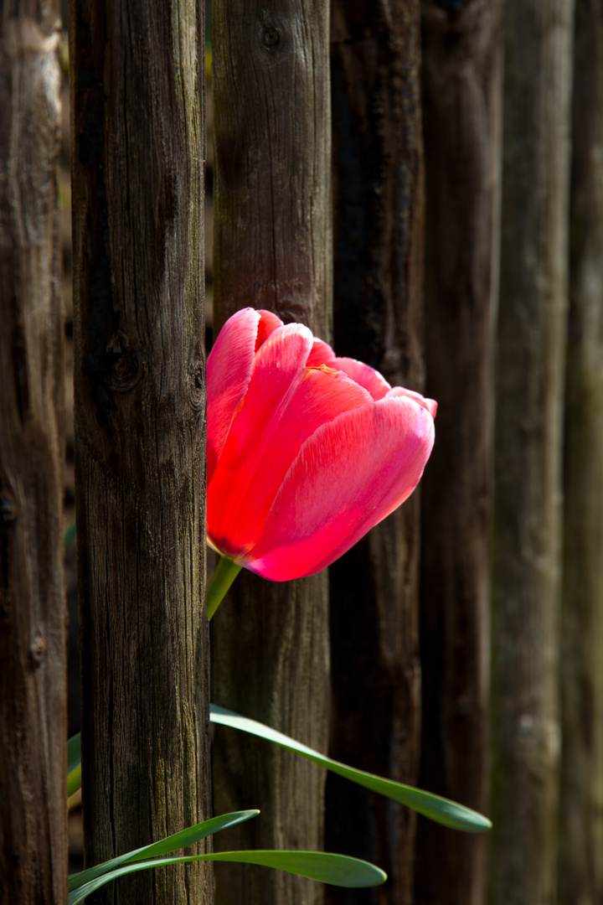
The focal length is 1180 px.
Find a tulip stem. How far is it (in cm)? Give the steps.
Location: (220, 583)
Edges: (207, 617), (230, 559)
Apparent size = sqrt((230 - 207)**2 + (617 - 559)**2) = 62 px
True size ~ 1.7 cm
Depth = focal length * true size / apparent size = 1180 * 1.7 / 62 = 32.4 cm
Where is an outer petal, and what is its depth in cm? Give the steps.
Location: (272, 434)
Edges: (218, 549), (310, 335)
Apparent size = sqrt((310 - 218)**2 + (549 - 335)**2) = 233 px
True size ~ 6.1 cm
Depth = focal length * true size / apparent size = 1180 * 6.1 / 233 = 30.9 cm
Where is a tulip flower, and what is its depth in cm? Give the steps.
Location: (302, 446)
Edges: (275, 316), (318, 568)
Apparent size = sqrt((318 - 275)**2 + (568 - 316)**2) = 256 px
True size ~ 6.7 cm
Depth = focal length * true size / apparent size = 1180 * 6.7 / 256 = 30.9 cm
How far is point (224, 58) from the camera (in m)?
0.363
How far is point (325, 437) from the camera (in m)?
0.303
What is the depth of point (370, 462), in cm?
30.3
